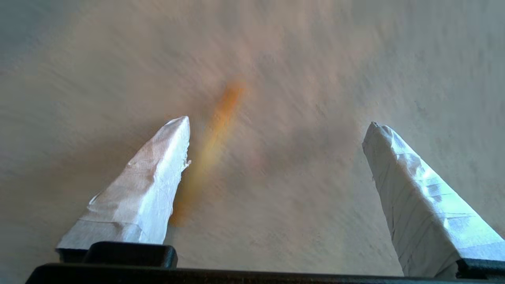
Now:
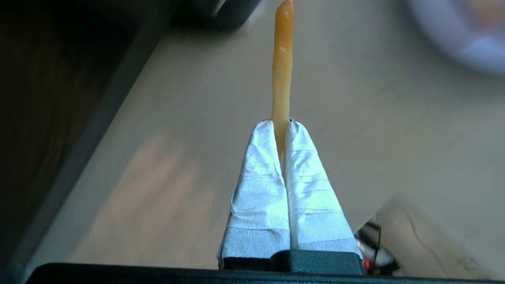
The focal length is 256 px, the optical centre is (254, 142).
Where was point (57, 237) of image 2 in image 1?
out of view
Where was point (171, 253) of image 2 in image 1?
[278, 108]
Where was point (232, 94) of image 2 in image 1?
out of view
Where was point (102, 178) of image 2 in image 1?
out of view
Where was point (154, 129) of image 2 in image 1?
out of view
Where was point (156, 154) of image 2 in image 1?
out of view
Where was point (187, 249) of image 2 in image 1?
[315, 110]
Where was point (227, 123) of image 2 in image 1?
out of view
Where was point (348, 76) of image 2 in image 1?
out of view
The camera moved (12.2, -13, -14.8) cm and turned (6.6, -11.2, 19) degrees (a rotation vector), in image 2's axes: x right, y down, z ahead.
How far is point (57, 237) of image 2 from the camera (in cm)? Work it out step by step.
In image 1: out of view, so can't triangulate
Estimated depth ≈ 28.9 cm
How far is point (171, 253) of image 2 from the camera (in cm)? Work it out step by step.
In image 1: (278, 108)
Lens distortion: small
With the camera's turn undone = (278, 108) rotated by (-6.6, 11.2, -19) degrees = (321, 122)
Disparity in x = 321 − 171 = 150 px
Pixels from centre = 321 − 254 = 67 px
Depth = (focal length × move right − pixels from centre × move ahead) ÷ disparity = (256 × 12.2 − 67 × (-14.8)) ÷ 150 = (3123.2 − (-991.6)) ÷ 150 = 4114.8 ÷ 150 = 27.4 cm
